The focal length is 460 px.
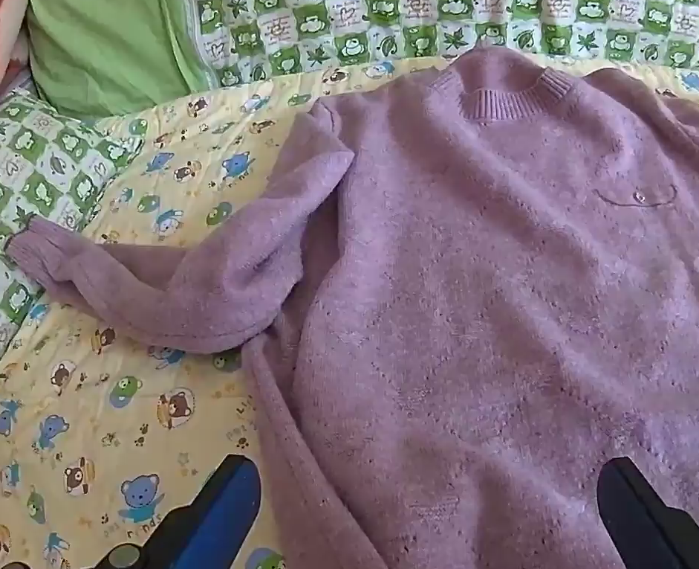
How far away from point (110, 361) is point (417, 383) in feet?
0.817

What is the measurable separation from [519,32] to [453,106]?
176 mm

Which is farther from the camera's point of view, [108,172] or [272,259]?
[108,172]

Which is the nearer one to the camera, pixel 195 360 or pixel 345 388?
pixel 345 388

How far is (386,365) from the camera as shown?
0.262 meters

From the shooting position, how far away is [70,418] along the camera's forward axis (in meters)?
0.301

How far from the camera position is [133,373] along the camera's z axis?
317 mm

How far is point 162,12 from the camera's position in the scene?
46.5cm

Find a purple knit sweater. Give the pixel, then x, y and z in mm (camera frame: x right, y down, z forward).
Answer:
[512,318], at (99, 20, 266)

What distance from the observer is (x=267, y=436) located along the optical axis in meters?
0.231

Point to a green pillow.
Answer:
[96,4]

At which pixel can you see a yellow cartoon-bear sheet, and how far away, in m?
(66,428), 0.294 m

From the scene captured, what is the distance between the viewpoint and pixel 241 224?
0.296m

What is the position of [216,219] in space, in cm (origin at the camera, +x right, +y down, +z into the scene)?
(-12.3, -6.1, 40.7)

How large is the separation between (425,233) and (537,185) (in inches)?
4.03

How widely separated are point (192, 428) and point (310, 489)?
4.69 inches

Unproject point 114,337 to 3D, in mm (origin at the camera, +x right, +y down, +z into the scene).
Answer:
(-201, 39, 351)

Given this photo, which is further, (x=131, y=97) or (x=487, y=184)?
(x=131, y=97)

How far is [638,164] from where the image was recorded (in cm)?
33.4

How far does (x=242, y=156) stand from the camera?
1.452ft
